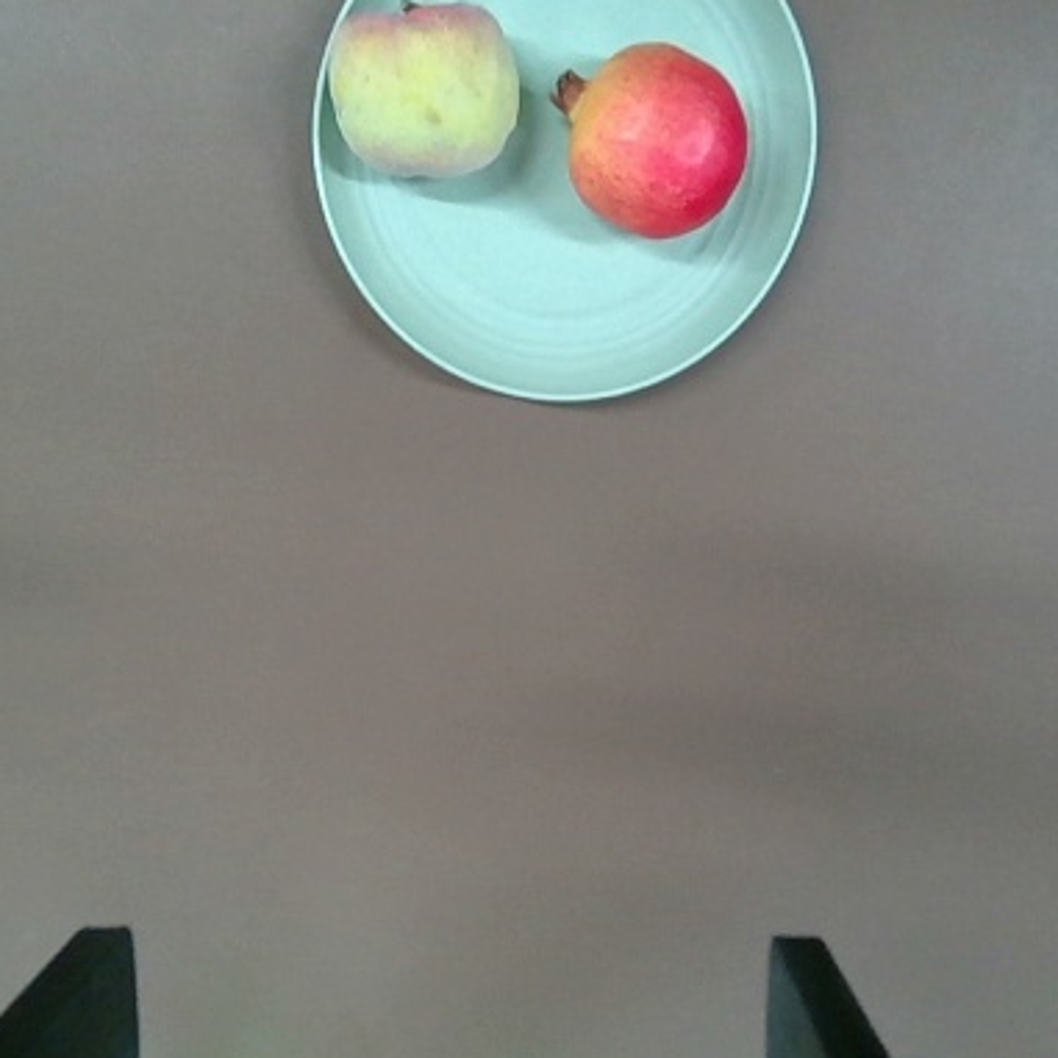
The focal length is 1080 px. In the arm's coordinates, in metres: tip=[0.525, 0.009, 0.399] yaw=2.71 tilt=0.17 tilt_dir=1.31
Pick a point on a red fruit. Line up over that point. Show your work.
Red fruit: at (656, 145)
Where the gripper would land: (479, 469)
Error right in the image ≈ 0.075 m
Error up in the image ≈ 0.147 m
Image right, in the arm's axes = (cos(yaw), sin(yaw)) = (cos(2.71), sin(2.71)) = (-0.908, 0.418)
Image up, in the arm's axes = (-sin(yaw), cos(yaw)) = (-0.418, -0.908)
Move = error right × image right + error up × image up = 0.075 × (-0.908, 0.418) + 0.147 × (-0.418, -0.908) = (-0.130, -0.102) m
Target = tip + move = (0.525, 0.009) + (-0.130, -0.102) = (0.395, -0.093) m
Length of the move = √((-0.130)² + (-0.102)²) = 0.165 m
Lined up before the move (within 0.02 m)? 0.165 ≥ 0.02, so no
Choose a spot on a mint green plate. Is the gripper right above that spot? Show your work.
Mint green plate: at (490, 270)
Where the gripper would land: (479, 469)
Error right in the image ≈ 0.008 m
Error up in the image ≈ 0.098 m
Image right, in the arm's axes = (cos(yaw), sin(yaw)) = (cos(2.71), sin(2.71)) = (-0.908, 0.418)
Image up, in the arm's axes = (-sin(yaw), cos(yaw)) = (-0.418, -0.908)
Move = error right × image right + error up × image up = 0.008 × (-0.908, 0.418) + 0.098 × (-0.418, -0.908) = (-0.048, -0.086) m
Target = tip + move = (0.525, 0.009) + (-0.048, -0.086) = (0.477, -0.077) m
Length of the move = √((-0.048)² + (-0.086)²) = 0.098 m
Lined up (within 0.02 m)? 0.098 ≥ 0.02, so no
